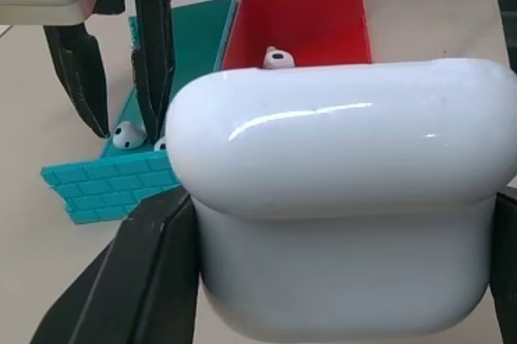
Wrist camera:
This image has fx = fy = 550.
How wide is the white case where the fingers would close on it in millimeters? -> About 44 mm.
